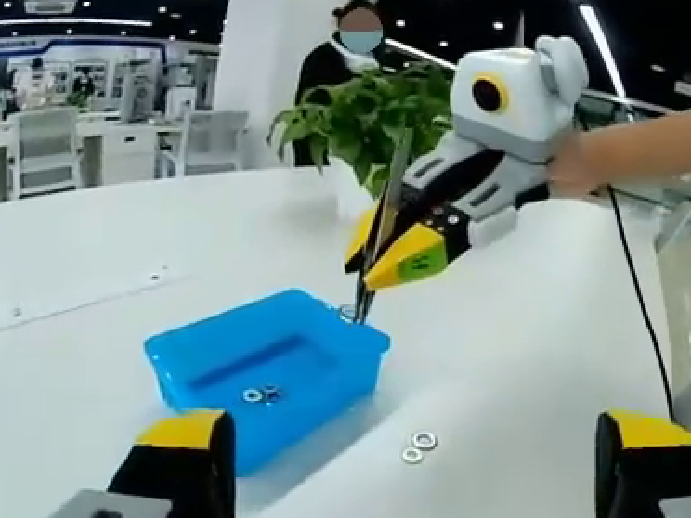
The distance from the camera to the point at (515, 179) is 8.8 in.
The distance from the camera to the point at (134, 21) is 174.2 in.
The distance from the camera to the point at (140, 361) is 12.7 in.
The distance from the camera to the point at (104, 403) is 10.3 in.
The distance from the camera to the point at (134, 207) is 29.5 in.
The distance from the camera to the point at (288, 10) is 110.8 in.
